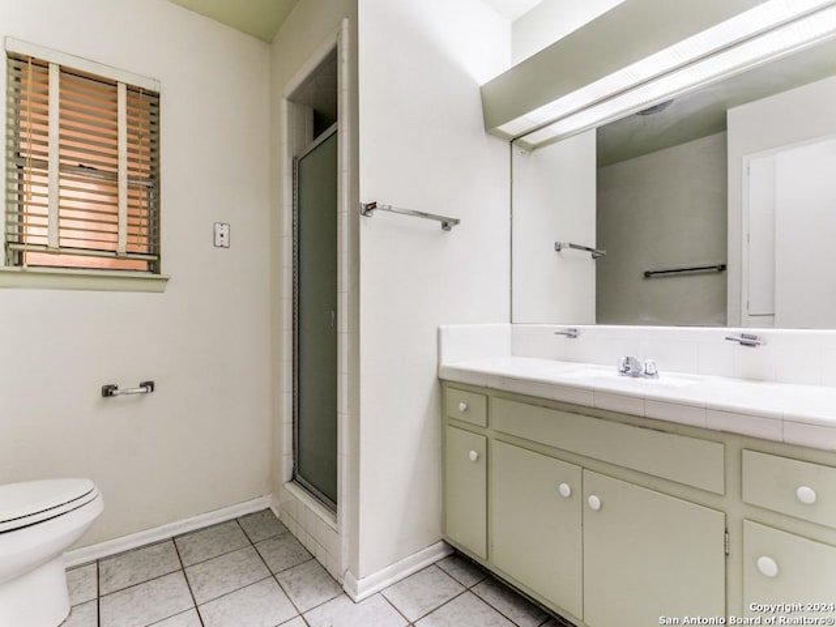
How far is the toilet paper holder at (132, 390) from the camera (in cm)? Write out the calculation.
Opposite edges: (100, 392), (155, 387)
Actual size ~ 24.1 cm
Size in the image = sqrt((155 - 100)**2 + (392 - 387)**2) = 55 px
Focal length ~ 420 px
Distance from the camera = focal length * actual size / size in the image = 420 * 24.1 / 55 = 184.0 cm
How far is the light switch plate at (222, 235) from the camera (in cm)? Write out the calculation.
Opposite edges: (221, 222), (221, 248)
Actual size ~ 13.2 cm
Size in the image = 248 - 222 = 26 px
Distance from the camera = focal length * actual size / size in the image = 420 * 13.2 / 26 = 213.2 cm
